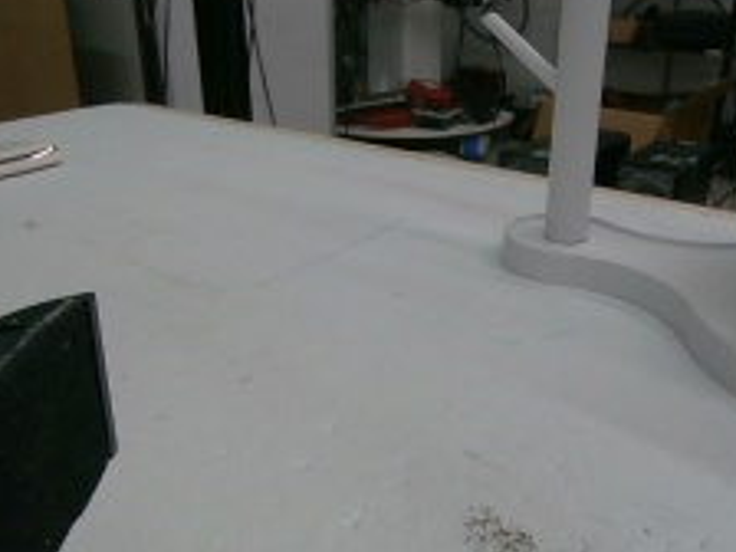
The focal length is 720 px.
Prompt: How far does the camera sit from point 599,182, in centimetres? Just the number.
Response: 181.7

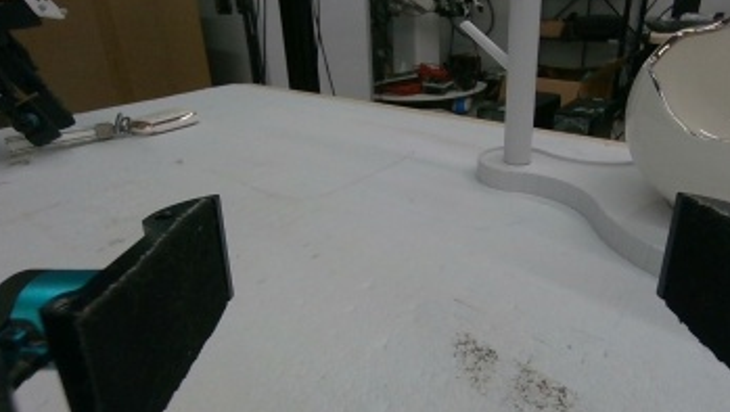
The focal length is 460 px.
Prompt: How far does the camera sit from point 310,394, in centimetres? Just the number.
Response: 17.0

